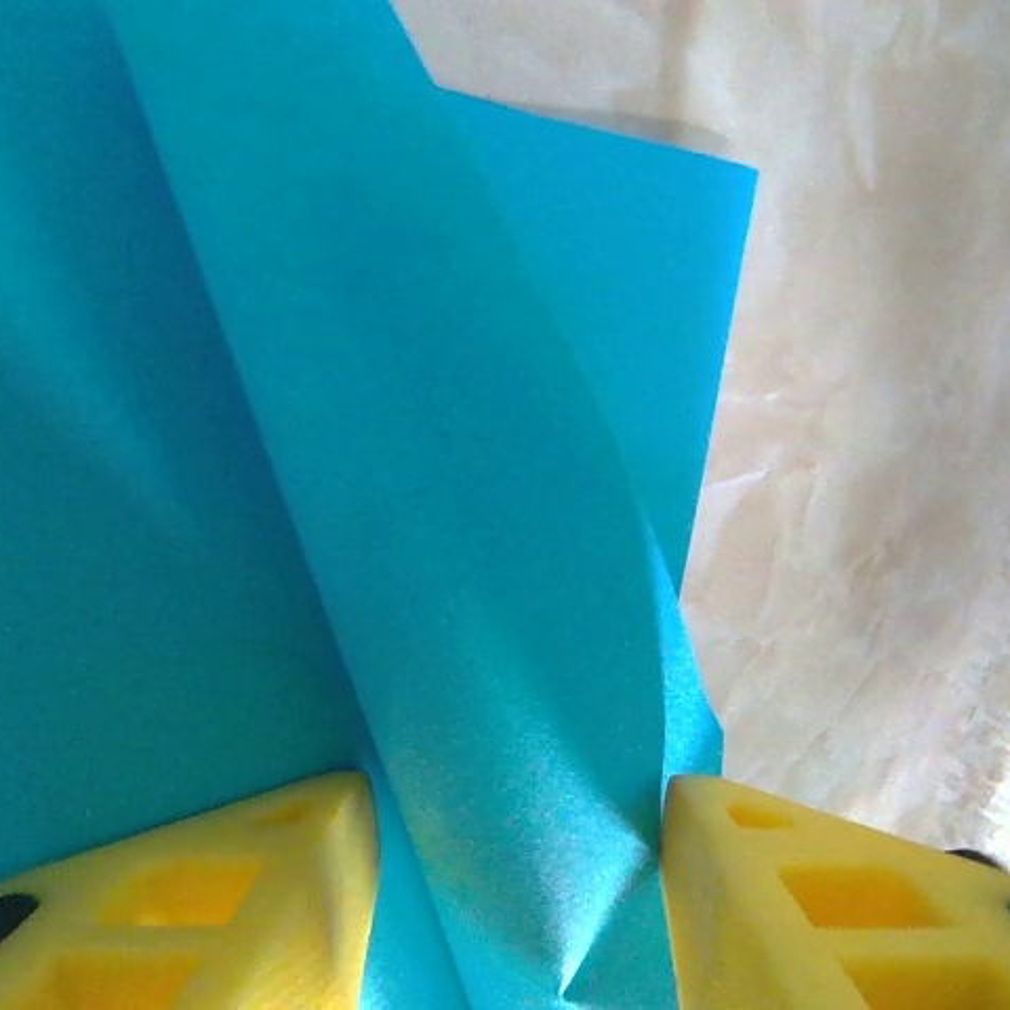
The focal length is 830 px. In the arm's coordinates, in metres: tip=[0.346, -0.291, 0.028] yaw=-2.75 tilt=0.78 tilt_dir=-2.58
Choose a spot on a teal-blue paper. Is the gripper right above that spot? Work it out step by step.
Teal-blue paper: pixel (72, 527)
Spot straight below the gripper: (517, 814)
Gap right in the image ≈ -0.037 m
Gap up in the image ≈ 0.040 m
Image right, in the arm's axes = (cos(yaw), sin(yaw)) = (cos(-2.75), sin(-2.75)) = (-0.924, -0.382)
Image up, in the arm's axes = (-sin(yaw), cos(yaw)) = (0.382, -0.924)
Move = gap right × image right + gap up × image up = -0.037 × (-0.924, -0.382) + 0.040 × (0.382, -0.924) = (0.049, -0.023) m
New position = tip + move = (0.346, -0.291) + (0.049, -0.023) = (0.395, -0.314) m
Distance to move = √(0.049² + (-0.023)²) = 0.054 m
Lined up (within 0.02 m)? 0.054 ≥ 0.02, so no
